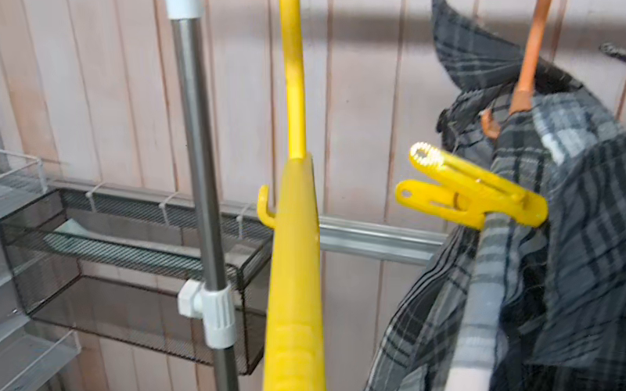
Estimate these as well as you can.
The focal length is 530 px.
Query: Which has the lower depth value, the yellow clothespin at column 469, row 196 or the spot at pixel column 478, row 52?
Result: the yellow clothespin at column 469, row 196
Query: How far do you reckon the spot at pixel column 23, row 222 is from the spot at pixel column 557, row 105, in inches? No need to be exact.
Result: 25 in
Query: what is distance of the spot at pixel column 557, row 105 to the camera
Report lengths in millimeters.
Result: 225 mm
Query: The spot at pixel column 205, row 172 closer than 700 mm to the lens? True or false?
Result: true
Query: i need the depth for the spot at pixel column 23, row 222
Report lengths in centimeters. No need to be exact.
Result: 66 cm
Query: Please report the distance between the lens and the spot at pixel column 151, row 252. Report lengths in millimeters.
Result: 594 mm
